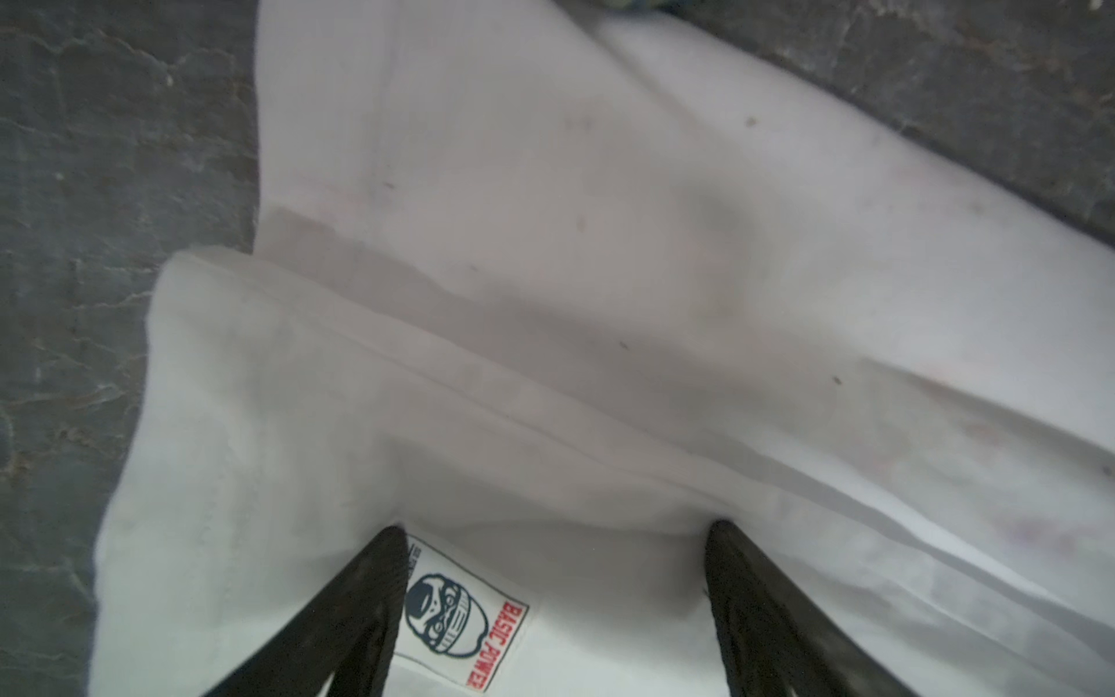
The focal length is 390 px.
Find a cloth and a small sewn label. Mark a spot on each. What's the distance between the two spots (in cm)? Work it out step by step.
Cloth: pixel (617, 301), depth: about 9.8 cm
Small sewn label: pixel (462, 620), depth: about 10.7 cm
Difference in the image plane: about 9.1 cm
Depth difference = 10.7 - 9.8 = 0.9 cm
Total distance = sqrt(difference in the image plane^2 + depth difference^2) = sqrt(9.1^2 + 0.9^2) = 9.1 cm
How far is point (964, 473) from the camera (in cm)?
10.0
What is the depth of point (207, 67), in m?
0.093
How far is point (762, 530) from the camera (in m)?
0.105
